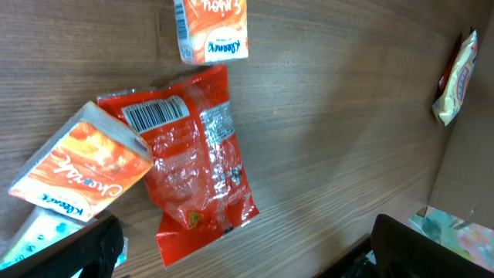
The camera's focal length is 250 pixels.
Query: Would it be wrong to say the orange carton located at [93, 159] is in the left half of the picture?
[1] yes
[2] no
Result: 2
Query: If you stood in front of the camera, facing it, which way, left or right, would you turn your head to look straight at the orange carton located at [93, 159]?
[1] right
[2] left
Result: 1
